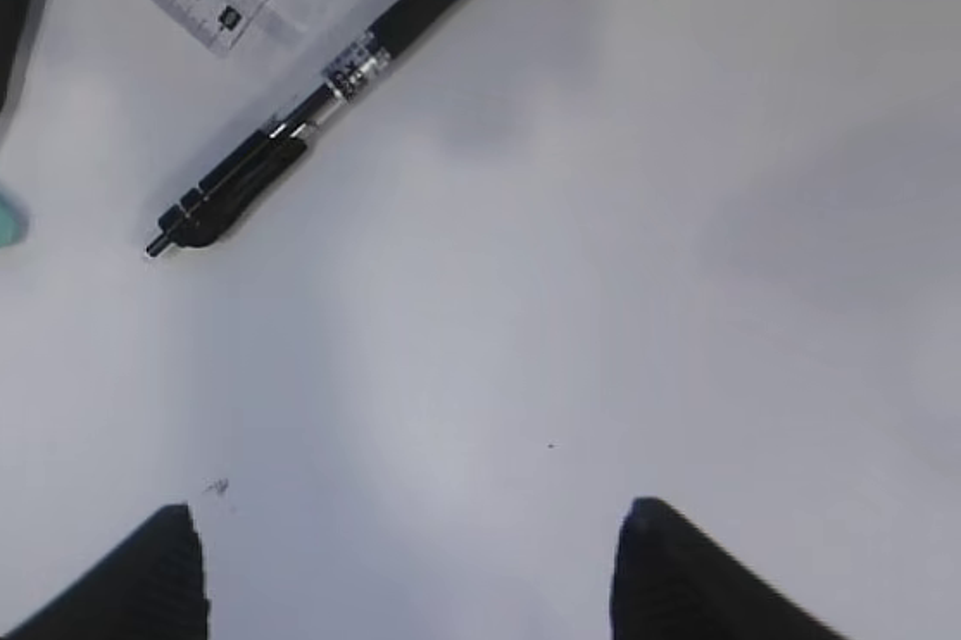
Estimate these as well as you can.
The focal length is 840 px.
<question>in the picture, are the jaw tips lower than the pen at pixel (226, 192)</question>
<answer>Yes</answer>
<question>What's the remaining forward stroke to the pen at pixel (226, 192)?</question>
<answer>15.2 cm</answer>
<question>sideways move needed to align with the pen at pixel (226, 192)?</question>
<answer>Left 5.0 cm</answer>
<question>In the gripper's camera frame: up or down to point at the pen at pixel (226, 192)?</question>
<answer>Up</answer>
